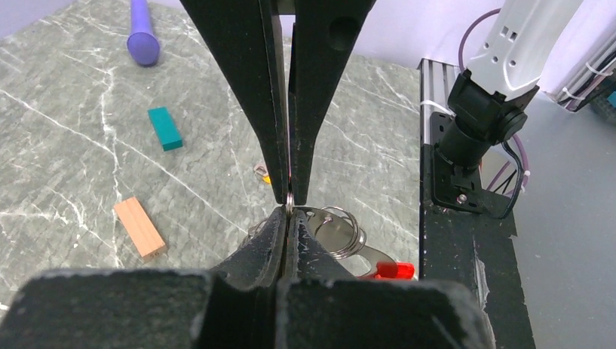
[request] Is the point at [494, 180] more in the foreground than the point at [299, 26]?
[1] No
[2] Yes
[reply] 1
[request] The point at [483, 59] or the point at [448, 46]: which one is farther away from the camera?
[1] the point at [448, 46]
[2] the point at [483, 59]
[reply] 1
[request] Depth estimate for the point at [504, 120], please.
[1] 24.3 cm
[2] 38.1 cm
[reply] 2
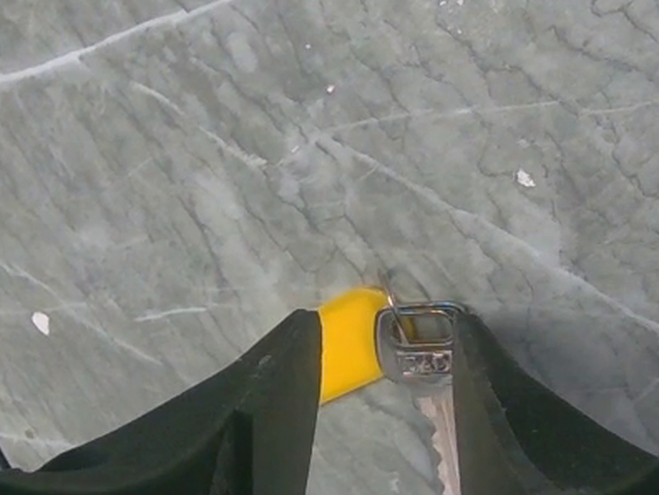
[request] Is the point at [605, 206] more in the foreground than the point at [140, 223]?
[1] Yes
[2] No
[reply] 1
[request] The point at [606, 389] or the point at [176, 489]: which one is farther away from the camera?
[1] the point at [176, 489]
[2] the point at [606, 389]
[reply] 2
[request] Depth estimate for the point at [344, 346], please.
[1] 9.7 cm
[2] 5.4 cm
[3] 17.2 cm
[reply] 3
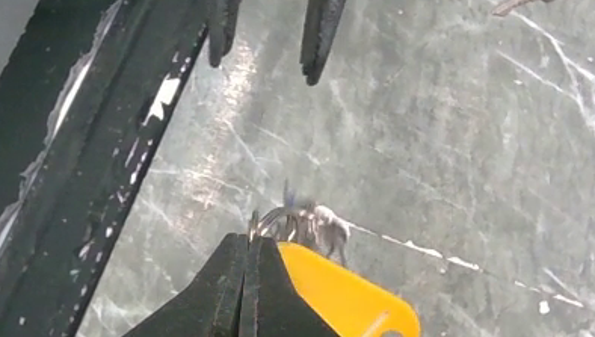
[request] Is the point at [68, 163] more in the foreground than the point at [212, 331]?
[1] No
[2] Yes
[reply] 1
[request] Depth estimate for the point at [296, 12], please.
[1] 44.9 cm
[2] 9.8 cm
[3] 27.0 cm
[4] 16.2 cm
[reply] 1
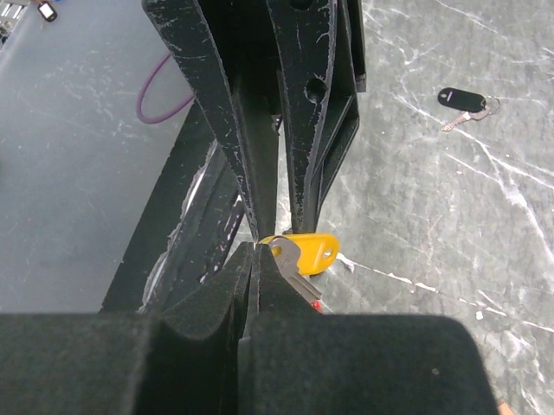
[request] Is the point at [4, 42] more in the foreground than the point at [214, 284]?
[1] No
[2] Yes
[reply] 1
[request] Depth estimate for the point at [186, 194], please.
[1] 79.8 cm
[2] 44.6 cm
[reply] 2
